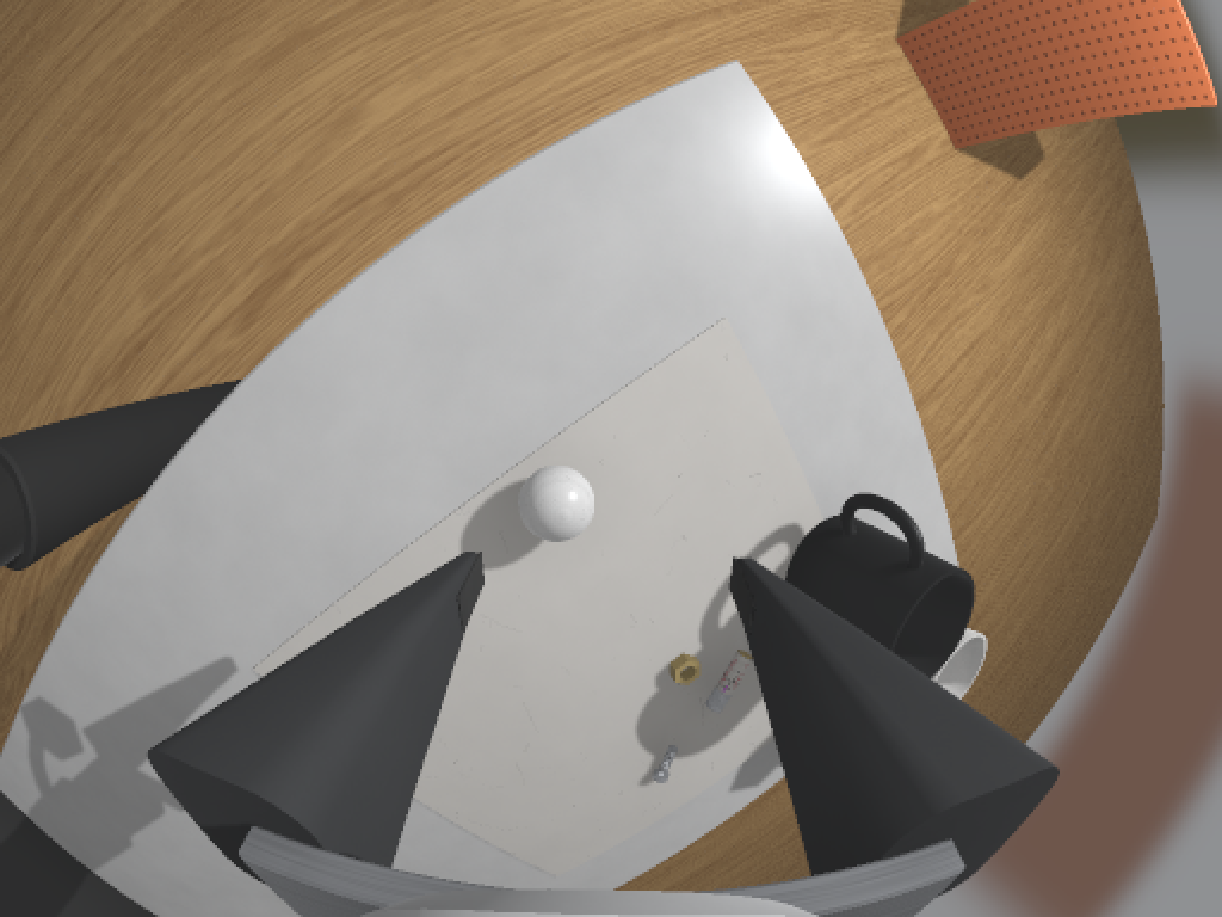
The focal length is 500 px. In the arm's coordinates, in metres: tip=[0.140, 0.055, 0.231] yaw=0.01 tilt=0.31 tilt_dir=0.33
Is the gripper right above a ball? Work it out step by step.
Ball: at (557, 502)
Where the gripper would land: (533, 458)
Error right in the image ≈ 0.006 m
Error up in the image ≈ -0.014 m
Image right, in the arm's axes = (cos(yaw), sin(yaw)) = (cos(0.01), sin(0.01)) = (1.000, 0.010)
Image up, in the arm's axes = (-sin(yaw), cos(yaw)) = (-0.010, 1.000)
Move = error right × image right + error up × image up = 0.006 × (1.000, 0.010) + (-0.014) × (-0.010, 1.000) = (0.006, -0.014) m
Goal = tip + move = (0.140, 0.055) + (0.006, -0.014) = (0.146, 0.041) m
Distance to move = √(0.006² + (-0.014)²) = 0.015 m
Lined up (within 0.02 m)? 0.015 < 0.02, so yes
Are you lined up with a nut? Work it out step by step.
Nut: at (688, 672)
Where the gripper would land: (533, 458)
Error right in the image ≈ 0.104 m
Error up in the image ≈ -0.159 m
Image right, in the arm's axes = (cos(yaw), sin(yaw)) = (cos(0.01), sin(0.01)) = (1.000, 0.010)
Image up, in the arm's axes = (-sin(yaw), cos(yaw)) = (-0.010, 1.000)
Move = error right × image right + error up × image up = 0.104 × (1.000, 0.010) + (-0.159) × (-0.010, 1.000) = (0.106, -0.158) m
Goal = tip + move = (0.140, 0.055) + (0.106, -0.158) = (0.246, -0.103) m
Distance to move = √(0.106² + (-0.158)²) = 0.190 m
Lined up (within 0.02 m)? 0.190 ≥ 0.02, so no
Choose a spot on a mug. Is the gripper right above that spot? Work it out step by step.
Mug: at (886, 583)
Where the gripper would land: (533, 458)
Error right in the image ≈ 0.191 m
Error up in the image ≈ -0.066 m
Image right, in the arm's axes = (cos(yaw), sin(yaw)) = (cos(0.01), sin(0.01)) = (1.000, 0.010)
Image up, in the arm's axes = (-sin(yaw), cos(yaw)) = (-0.010, 1.000)
Move = error right × image right + error up × image up = 0.191 × (1.000, 0.010) + (-0.066) × (-0.010, 1.000) = (0.192, -0.064) m
Goal = tip + move = (0.140, 0.055) + (0.192, -0.064) = (0.332, -0.009) m
Distance to move = √(0.192² + (-0.064)²) = 0.202 m
Lined up (within 0.02 m)? 0.202 ≥ 0.02, so no
